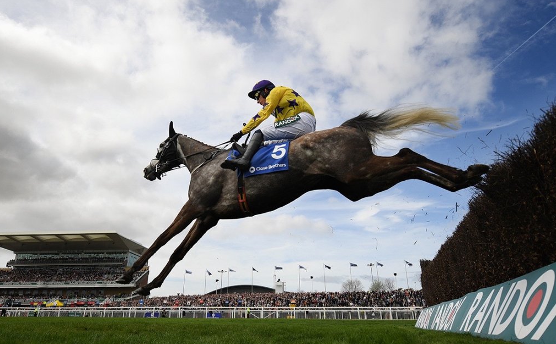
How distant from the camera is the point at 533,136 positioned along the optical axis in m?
5.10

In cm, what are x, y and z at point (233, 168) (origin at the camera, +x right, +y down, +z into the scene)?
(-72, -6, 613)

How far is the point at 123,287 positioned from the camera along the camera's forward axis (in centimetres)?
5779

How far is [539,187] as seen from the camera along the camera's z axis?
510 centimetres

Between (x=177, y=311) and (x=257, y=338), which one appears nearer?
(x=257, y=338)

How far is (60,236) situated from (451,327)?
216 feet

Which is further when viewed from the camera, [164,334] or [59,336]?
[164,334]

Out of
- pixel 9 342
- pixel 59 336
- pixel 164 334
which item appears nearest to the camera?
pixel 9 342

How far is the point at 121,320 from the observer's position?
13086mm

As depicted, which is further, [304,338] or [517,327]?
[304,338]

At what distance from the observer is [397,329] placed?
25.4 feet

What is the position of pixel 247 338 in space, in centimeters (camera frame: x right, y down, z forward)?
(-39, 216, 501)

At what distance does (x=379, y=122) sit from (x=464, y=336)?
346cm

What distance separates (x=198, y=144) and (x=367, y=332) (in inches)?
178

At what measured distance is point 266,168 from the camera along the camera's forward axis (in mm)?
5999

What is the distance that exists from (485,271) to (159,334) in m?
7.20

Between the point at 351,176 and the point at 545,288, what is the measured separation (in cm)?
262

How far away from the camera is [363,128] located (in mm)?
6535

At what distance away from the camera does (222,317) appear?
84.2 feet

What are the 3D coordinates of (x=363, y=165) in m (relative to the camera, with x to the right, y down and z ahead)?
(1.27, -0.11, 5.76)

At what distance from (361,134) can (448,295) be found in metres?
10.5

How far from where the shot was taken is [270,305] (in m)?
34.8

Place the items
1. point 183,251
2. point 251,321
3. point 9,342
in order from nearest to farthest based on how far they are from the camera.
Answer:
point 9,342
point 183,251
point 251,321
